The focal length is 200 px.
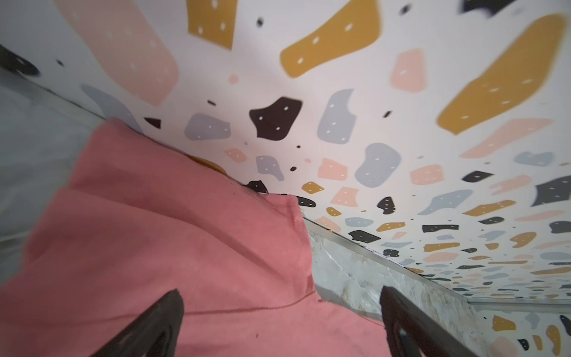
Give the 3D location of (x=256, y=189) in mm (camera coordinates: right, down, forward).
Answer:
(-28, 3, 226)

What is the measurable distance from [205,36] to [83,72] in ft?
0.282

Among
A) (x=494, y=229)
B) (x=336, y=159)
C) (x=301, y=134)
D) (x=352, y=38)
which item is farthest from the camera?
(x=494, y=229)

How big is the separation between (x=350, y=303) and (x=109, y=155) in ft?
0.897

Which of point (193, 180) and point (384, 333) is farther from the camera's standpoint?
point (384, 333)

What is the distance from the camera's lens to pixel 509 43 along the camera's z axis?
96 millimetres

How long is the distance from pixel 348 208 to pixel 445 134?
4.96 inches

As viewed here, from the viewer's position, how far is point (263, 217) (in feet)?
0.658

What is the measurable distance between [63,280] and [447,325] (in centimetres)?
60.7

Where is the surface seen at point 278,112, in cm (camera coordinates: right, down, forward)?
(-0.2, -4.9, 14.2)

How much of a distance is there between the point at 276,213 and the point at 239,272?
70 millimetres

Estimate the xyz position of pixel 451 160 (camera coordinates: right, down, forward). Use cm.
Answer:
(14.4, -2.2, 17.0)

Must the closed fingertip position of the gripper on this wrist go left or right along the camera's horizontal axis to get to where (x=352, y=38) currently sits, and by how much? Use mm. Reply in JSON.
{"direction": "right", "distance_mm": 36}

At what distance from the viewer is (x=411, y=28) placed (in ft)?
0.309

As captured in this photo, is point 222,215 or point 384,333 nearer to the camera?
point 222,215

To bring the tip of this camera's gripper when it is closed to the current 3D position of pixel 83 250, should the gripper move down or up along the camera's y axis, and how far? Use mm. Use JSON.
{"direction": "up", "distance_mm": 18}

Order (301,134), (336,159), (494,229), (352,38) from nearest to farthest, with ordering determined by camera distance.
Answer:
(352,38)
(301,134)
(336,159)
(494,229)

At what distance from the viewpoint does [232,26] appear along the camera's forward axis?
100mm

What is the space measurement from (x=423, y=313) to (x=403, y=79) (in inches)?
4.37

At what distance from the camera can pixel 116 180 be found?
0.131 metres

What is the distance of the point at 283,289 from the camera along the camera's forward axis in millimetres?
188

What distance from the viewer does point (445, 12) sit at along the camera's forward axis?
0.088 meters

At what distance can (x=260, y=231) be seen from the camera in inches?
7.59

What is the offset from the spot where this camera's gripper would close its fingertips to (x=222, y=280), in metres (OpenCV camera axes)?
(-0.045, 0.016, 0.060)

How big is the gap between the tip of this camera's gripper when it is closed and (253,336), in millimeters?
88

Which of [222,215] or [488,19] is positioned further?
[222,215]

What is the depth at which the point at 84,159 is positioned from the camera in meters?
0.125
